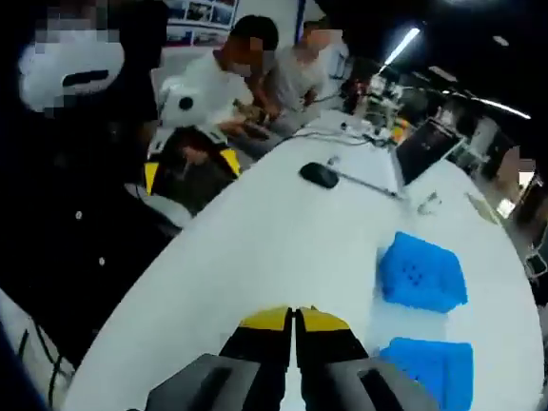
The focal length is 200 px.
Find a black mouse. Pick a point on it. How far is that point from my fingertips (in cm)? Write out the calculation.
Where the fingertips would meet: pixel (309, 295), depth ≈ 12.8 cm
Black mouse: pixel (314, 172), depth ≈ 47.8 cm
Ahead = object depth − fingertip depth = 47.8 − 12.8 = 35.0 cm
Right of the fingertips ≈ 4.2 cm
Down from the fingertips ≈ -15.2 cm
Straight-line distance = √(ahead² + right² + down²) = √(35.0² + 4.2² + (-15.2)²) = 38.4 cm
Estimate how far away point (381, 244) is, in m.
0.371
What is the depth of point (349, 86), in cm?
461.8
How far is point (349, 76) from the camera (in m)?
4.535
